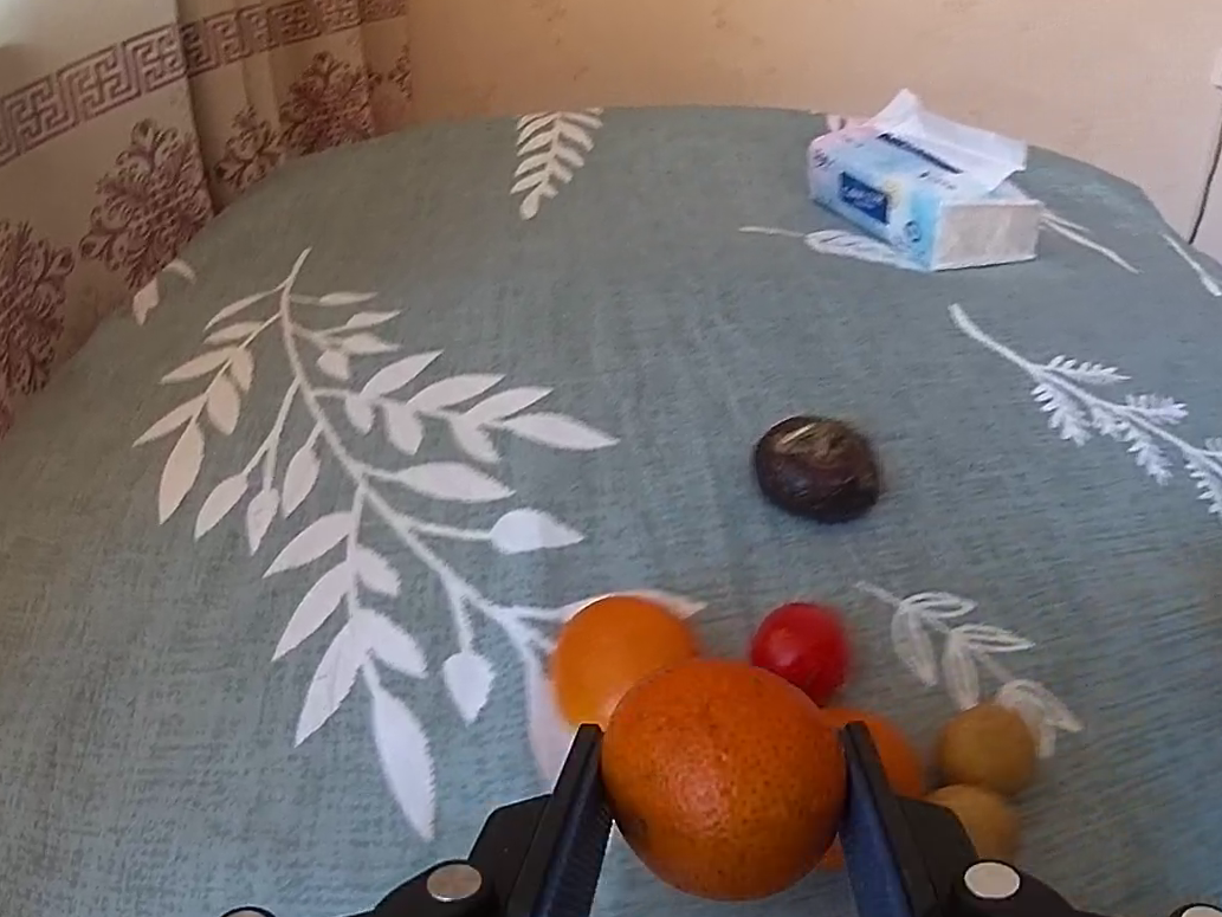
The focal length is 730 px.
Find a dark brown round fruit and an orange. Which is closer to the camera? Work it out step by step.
Dark brown round fruit: pixel (819, 467), depth: about 22.5 cm
Orange: pixel (726, 782), depth: about 9.4 cm
Compare the depths: 9.4 < 22.5
Answer: orange
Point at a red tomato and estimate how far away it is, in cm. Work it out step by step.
Location: (799, 644)
Endpoints: (763, 620), (848, 671)
Apparent span = sqrt((848 - 763)^2 + (671 - 620)^2) = 99 px
Actual span: about 2.5 cm
Depth = focal length * actual span / apparent span = 730 * 2.5 / 99 = 18.4 cm
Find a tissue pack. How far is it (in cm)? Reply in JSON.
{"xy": [884, 185], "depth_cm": 36.8}
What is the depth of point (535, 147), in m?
0.45
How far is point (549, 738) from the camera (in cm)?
17.4
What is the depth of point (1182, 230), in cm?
120.0
